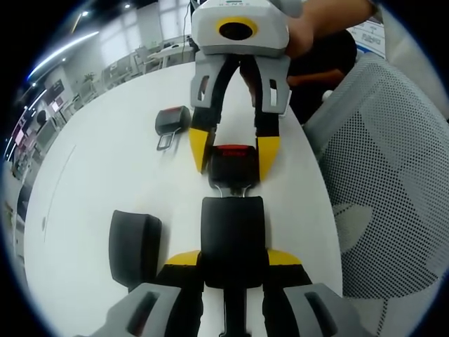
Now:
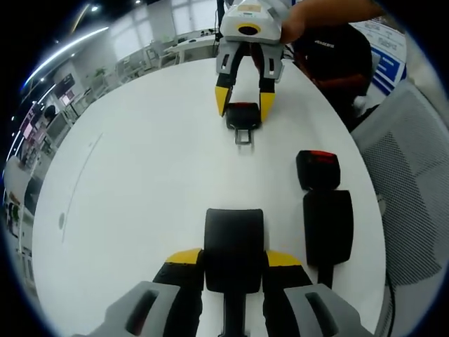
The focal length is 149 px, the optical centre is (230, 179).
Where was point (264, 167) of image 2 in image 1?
[180, 165]
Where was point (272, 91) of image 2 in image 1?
moved
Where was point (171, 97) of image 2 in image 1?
[129, 105]
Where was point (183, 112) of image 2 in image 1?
[132, 119]
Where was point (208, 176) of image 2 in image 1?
[132, 177]
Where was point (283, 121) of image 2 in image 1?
hidden
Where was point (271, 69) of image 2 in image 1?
moved
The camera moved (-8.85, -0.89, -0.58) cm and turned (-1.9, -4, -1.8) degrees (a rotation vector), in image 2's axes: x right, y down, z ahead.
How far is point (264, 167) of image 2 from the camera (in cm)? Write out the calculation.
Match in image 1: (180, 165)
Lens distortion: small
With the camera's turn undone = (180, 165) rotated by (1.9, 4, 1.8) degrees = (192, 159)
Shift in x = 192 - 264 = -72 px
Pixels from centre = 192 - 230 = -38 px
Depth = (focal length * move right - pixels from centre * move ahead) / shift = (149 * (-8.85) - (-38) * (-0.58)) / (-72) = (-1318.65 - 22.04) / (-72) = -1340.69 / (-72) = 18.6 cm
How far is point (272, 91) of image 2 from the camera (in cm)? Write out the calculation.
Match in image 1: it moved, so can't triangulate
Estimated depth: about 18.0 cm
